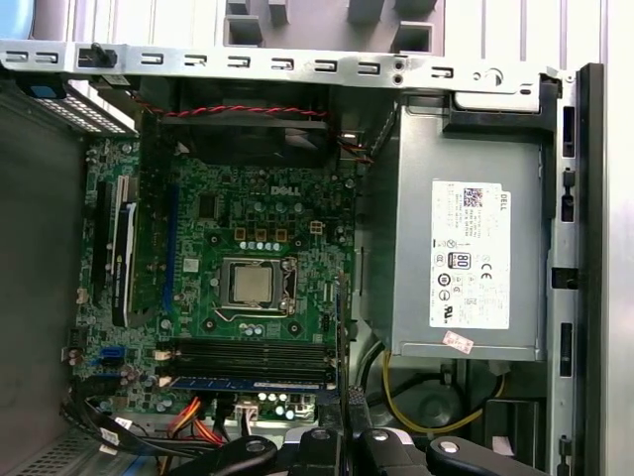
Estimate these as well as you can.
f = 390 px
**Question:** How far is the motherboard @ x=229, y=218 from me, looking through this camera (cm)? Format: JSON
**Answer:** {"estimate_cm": 35.0}

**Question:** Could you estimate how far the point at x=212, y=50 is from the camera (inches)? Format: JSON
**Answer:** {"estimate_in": 7.7}

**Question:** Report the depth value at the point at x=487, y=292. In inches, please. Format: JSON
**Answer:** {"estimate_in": 8.2}

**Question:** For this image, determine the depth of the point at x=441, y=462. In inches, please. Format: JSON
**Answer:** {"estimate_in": 3.7}

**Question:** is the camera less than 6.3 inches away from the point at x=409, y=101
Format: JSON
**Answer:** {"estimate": false}

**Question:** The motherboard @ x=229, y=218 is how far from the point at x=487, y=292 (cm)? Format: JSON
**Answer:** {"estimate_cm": 22.5}

